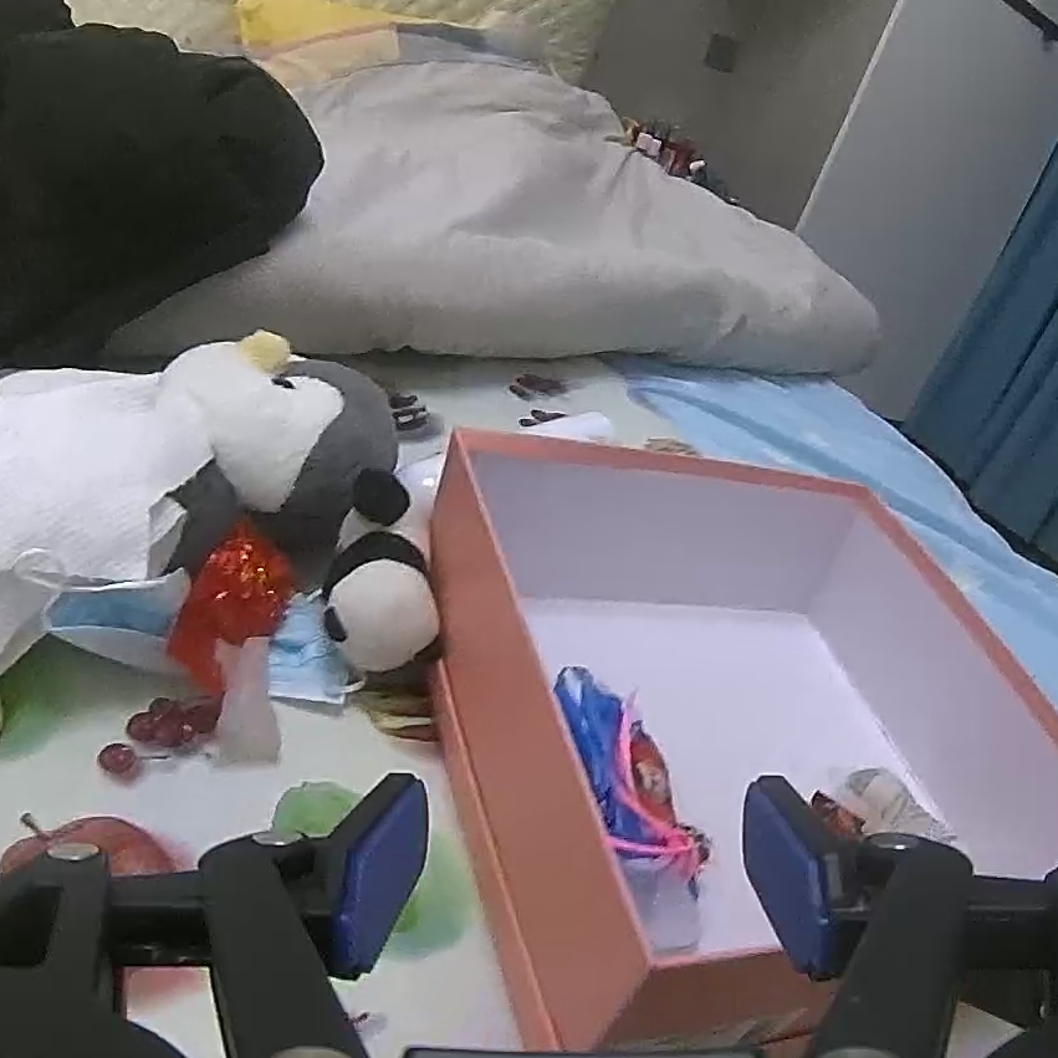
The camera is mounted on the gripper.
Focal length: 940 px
Before I do anything, I need to know how wide the small panda plush located at (378, 598) is. Answer in inches. No need to be exact. Leave out the unit. 2
How long is the small panda plush located at (378, 598) in actual size, in inches? No need to be exact. Leave out the unit. 4
the depth at the small panda plush located at (378, 598), in inches? No need to be exact. Leave out the unit. 19
